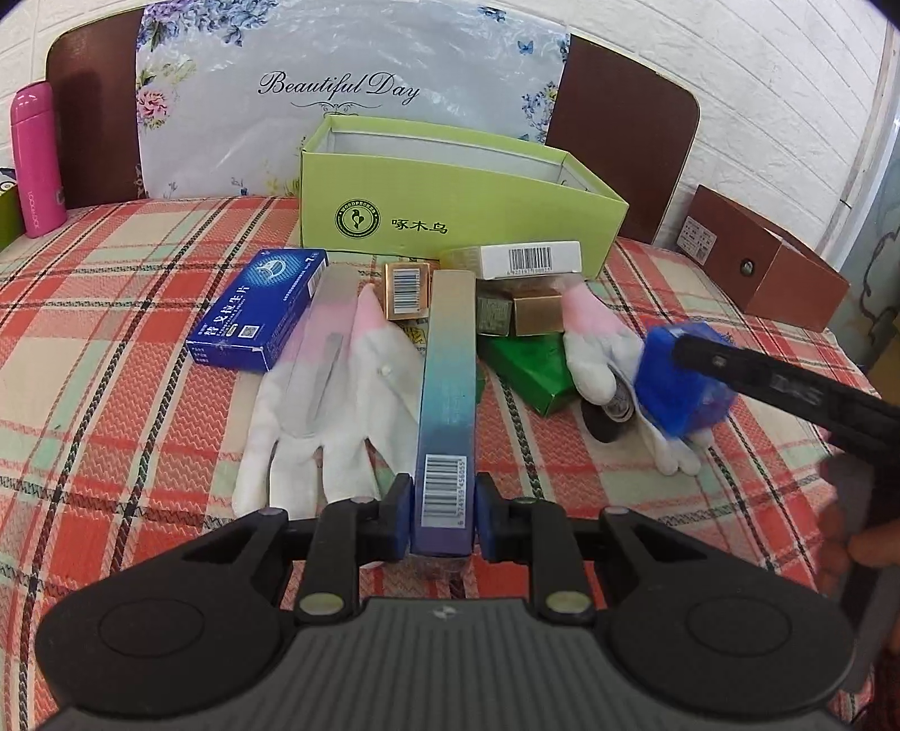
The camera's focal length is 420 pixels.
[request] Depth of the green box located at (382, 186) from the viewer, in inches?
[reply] 11.6 in.
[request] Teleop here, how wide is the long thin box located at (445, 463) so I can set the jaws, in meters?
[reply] 0.019 m.
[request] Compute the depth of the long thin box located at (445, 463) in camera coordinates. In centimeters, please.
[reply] 13.7 cm.
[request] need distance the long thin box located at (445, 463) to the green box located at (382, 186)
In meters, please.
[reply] 0.241 m.
